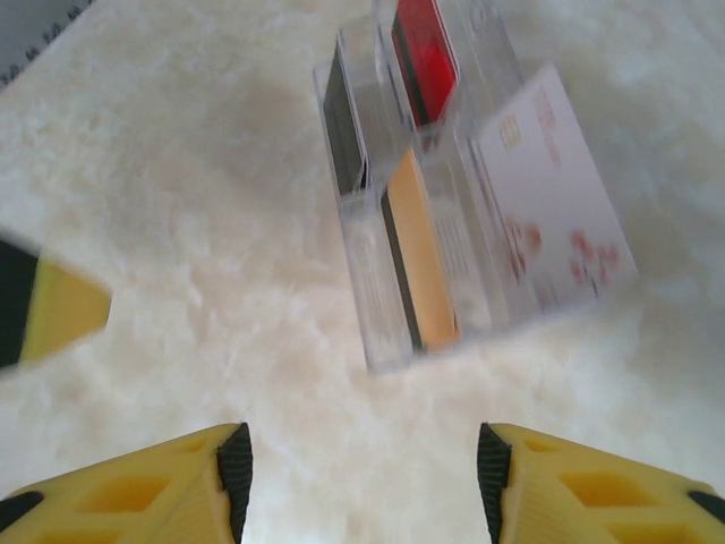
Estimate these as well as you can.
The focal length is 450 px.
Lining the jaws up with the red credit card requires a translation of 0.031m to the right and 0.073m up.
The remaining forward travel before the fingers are even with the red credit card is 0.172m.
